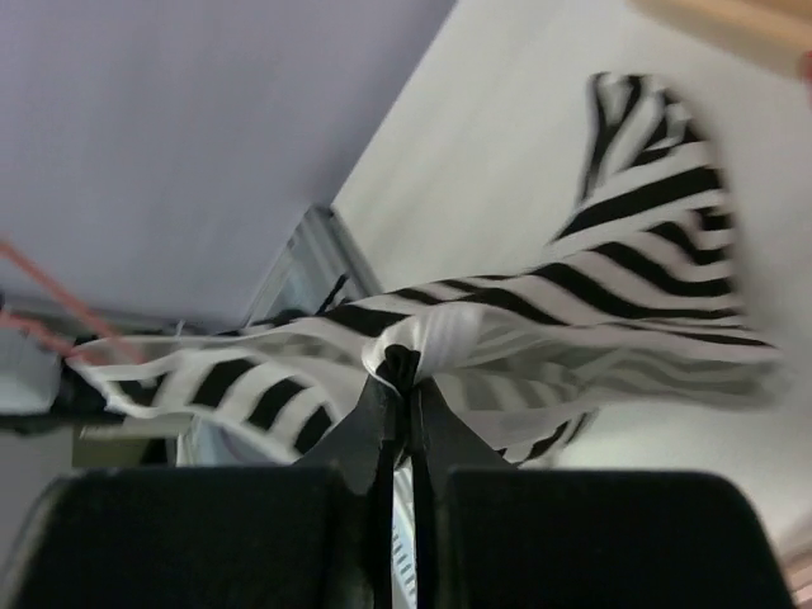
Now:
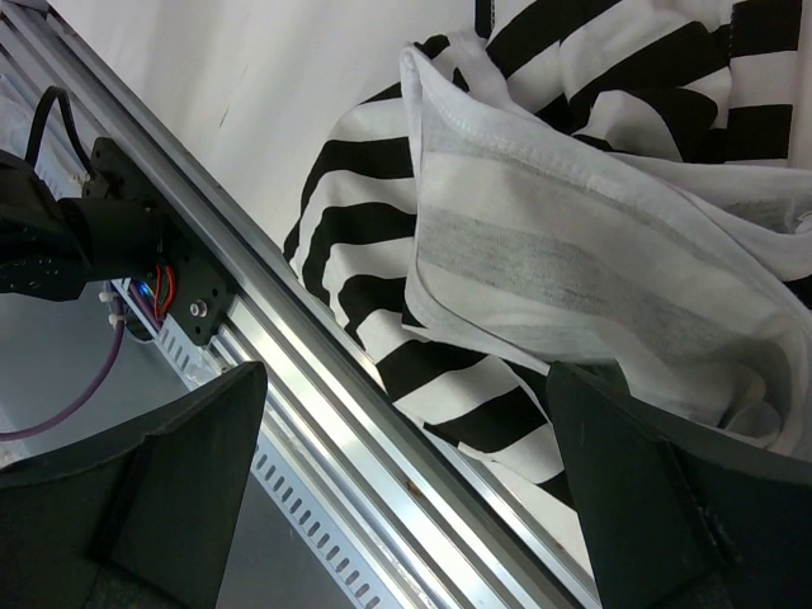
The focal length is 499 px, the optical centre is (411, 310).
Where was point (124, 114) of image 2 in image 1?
[363, 285]
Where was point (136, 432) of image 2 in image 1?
on the gripper
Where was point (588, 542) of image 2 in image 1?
on the gripper
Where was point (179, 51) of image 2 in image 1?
[409, 261]
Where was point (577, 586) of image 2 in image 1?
out of view
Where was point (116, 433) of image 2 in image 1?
on the gripper
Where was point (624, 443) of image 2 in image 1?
on the gripper
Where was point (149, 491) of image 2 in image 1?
on the gripper
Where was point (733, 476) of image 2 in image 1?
on the gripper
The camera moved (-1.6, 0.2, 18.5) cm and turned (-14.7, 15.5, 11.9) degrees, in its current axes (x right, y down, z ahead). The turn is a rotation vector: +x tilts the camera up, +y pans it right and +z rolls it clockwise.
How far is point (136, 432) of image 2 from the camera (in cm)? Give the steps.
Match in image 1: it moves with the camera, so can't triangulate
Depth ~ 9.2 cm
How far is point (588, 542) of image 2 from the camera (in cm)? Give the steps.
Match in image 1: it moves with the camera, so can't triangulate
Depth ~ 11.8 cm
